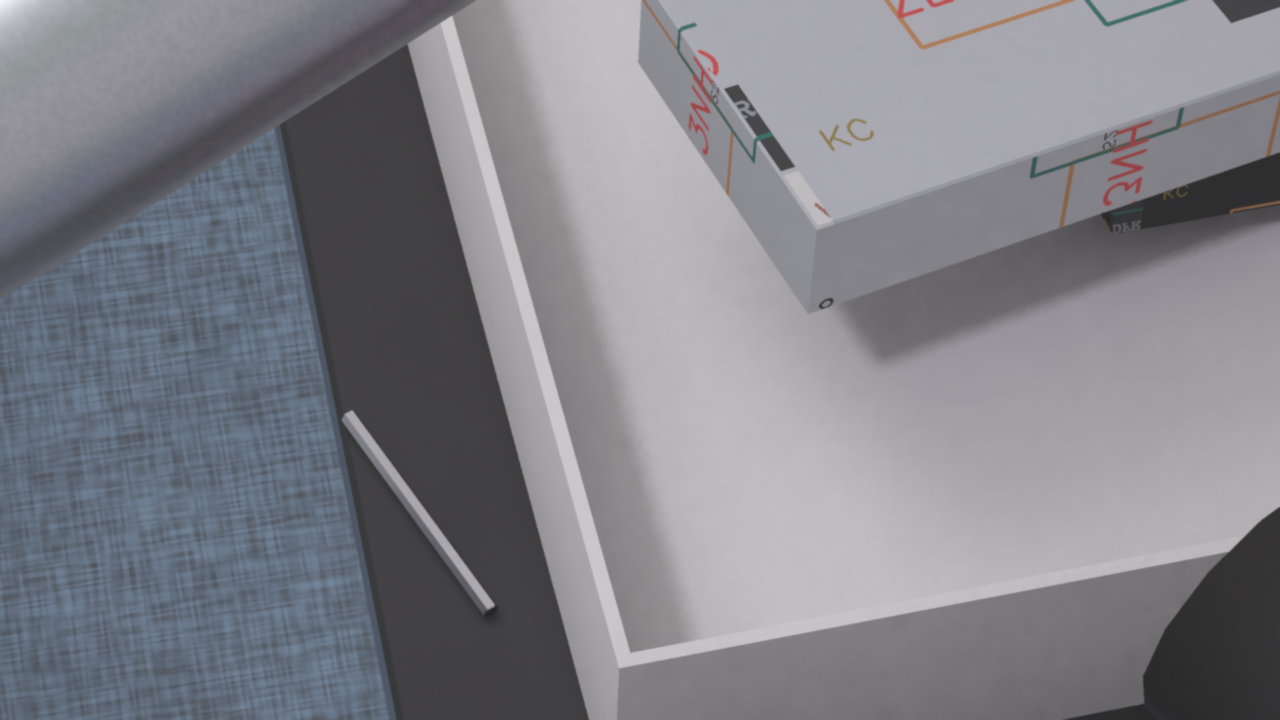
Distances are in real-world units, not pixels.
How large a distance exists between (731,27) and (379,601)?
19.7 centimetres

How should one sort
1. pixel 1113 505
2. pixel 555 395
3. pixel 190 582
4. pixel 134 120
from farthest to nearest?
pixel 190 582, pixel 1113 505, pixel 555 395, pixel 134 120

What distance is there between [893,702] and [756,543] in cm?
8.2

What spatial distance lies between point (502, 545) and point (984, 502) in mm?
144

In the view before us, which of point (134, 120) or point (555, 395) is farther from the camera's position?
point (555, 395)

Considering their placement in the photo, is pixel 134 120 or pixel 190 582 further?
pixel 190 582

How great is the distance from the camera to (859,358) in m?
1.155

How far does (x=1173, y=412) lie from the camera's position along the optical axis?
3.760 ft

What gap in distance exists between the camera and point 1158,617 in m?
1.050

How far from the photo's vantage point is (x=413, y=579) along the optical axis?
1107 mm

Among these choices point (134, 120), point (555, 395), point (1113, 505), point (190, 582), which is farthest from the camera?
point (190, 582)

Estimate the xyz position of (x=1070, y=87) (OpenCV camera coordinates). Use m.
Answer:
(0.125, -0.079, 1.097)

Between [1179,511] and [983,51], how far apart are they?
0.150 metres

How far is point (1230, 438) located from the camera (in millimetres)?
1141

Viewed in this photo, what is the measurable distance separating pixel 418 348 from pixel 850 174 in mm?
161

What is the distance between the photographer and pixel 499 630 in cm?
109.7

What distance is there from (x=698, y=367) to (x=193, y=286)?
1.060m

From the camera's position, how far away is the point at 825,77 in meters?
1.096

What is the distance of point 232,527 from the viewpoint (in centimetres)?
207.7

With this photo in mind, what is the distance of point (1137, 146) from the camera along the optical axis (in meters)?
1.098

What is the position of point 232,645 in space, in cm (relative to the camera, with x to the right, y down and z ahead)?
(-21.9, 15.4, 203.2)

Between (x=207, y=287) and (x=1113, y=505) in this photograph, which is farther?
(x=207, y=287)

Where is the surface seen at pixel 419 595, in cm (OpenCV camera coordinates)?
(-6.4, 6.9, 110.3)
